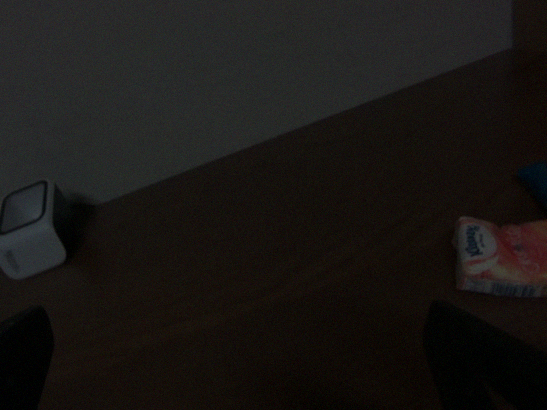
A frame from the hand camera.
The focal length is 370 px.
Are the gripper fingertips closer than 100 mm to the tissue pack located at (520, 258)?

no

